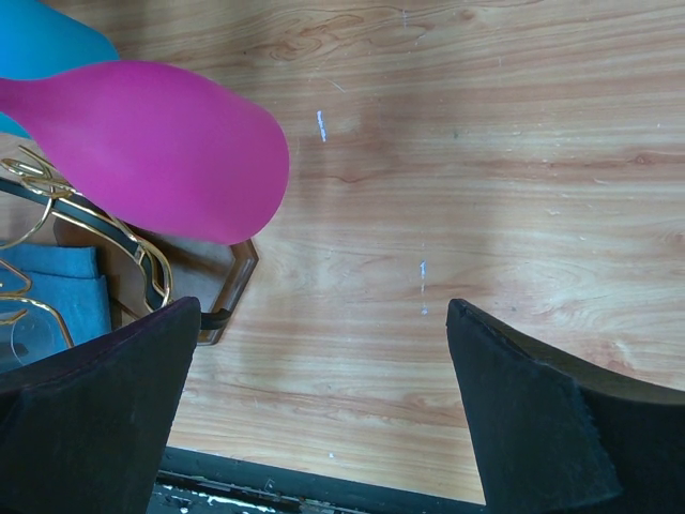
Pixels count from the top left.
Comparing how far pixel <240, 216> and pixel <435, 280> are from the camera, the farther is pixel <435, 280>.
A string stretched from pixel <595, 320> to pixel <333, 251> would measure 8 in.
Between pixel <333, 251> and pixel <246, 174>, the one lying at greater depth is pixel <333, 251>.
